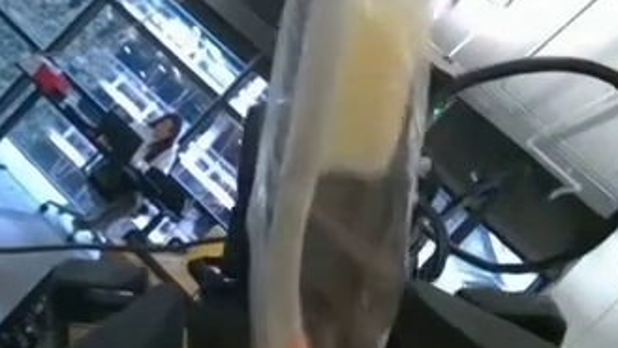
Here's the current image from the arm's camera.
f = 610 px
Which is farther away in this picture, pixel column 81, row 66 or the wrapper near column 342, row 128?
Pixel column 81, row 66, by depth.
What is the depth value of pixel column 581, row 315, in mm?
Pixel column 581, row 315 sits about 4095mm away.
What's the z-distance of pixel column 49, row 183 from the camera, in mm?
It's about 4189mm away.
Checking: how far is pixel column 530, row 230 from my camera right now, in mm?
It's about 4563mm away.
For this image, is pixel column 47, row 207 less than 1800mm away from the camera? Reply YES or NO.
NO
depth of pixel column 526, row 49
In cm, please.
I'd estimate 393.3cm.
